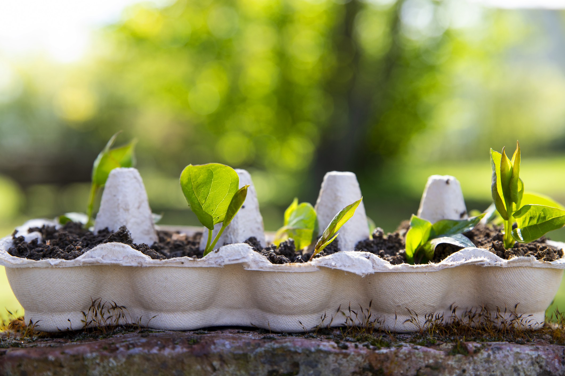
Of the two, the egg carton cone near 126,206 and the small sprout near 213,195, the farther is the egg carton cone.
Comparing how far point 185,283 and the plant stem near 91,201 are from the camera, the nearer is point 185,283.
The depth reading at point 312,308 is 18.5 centimetres.
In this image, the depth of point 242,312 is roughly 19.5 centimetres.
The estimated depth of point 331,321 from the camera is 19.2 centimetres.
